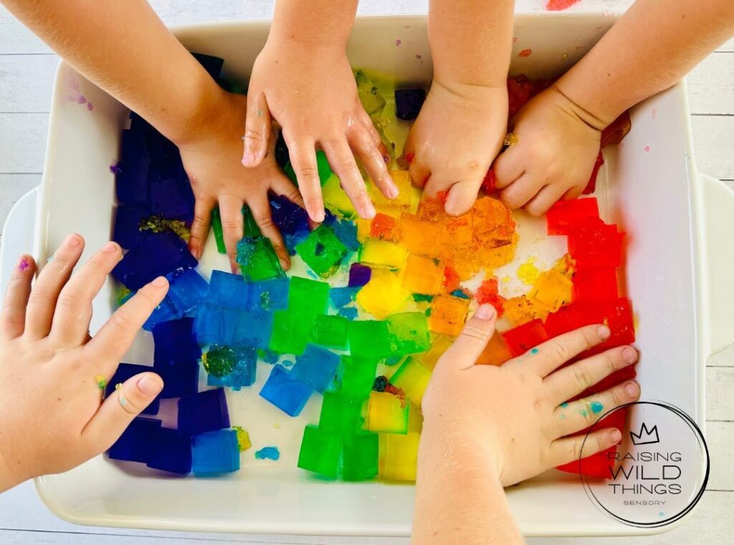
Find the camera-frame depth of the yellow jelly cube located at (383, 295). approx. 52.2 cm
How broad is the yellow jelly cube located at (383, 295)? approx. 2.6 cm
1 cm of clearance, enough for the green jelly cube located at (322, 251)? no
